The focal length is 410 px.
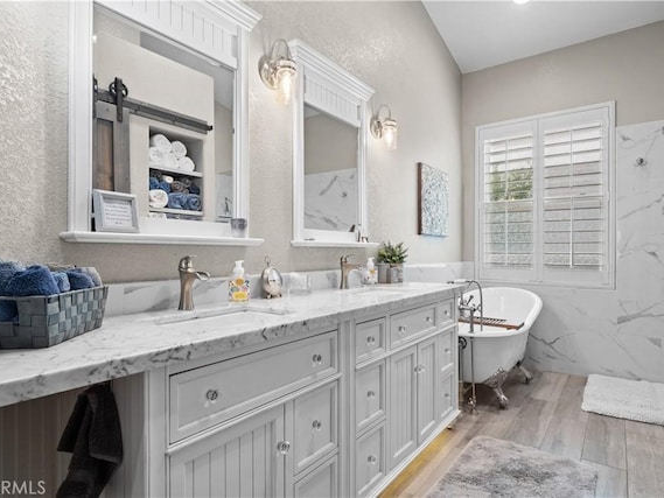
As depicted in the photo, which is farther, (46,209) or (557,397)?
(557,397)

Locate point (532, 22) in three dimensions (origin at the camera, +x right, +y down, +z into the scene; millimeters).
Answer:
(1784, -2009, 3541)

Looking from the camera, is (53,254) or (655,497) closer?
(53,254)

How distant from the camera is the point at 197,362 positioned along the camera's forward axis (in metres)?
1.02

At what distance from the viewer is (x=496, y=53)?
395 cm

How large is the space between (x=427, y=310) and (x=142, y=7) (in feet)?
6.07

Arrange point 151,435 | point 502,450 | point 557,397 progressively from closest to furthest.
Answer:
point 151,435 → point 502,450 → point 557,397

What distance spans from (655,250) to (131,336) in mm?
3900

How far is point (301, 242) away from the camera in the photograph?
2.18 metres

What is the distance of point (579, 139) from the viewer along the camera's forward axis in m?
3.61

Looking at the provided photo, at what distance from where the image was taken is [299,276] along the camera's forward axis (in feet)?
6.87

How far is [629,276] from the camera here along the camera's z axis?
3381mm

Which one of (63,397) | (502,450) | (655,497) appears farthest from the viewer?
(502,450)

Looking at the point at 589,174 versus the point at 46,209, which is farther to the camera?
the point at 589,174

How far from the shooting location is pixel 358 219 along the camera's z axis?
2.67 m

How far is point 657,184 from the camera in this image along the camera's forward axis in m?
3.26

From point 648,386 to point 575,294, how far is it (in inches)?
34.8

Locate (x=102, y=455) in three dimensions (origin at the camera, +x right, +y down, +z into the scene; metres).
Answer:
(-0.50, 0.45, 0.90)

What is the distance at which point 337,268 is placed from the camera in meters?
2.50

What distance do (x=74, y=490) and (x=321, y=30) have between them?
2.38 meters

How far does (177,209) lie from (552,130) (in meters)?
3.55

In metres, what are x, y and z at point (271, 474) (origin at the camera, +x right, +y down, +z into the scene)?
(-0.18, 0.68, 1.23)

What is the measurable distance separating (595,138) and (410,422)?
3095mm
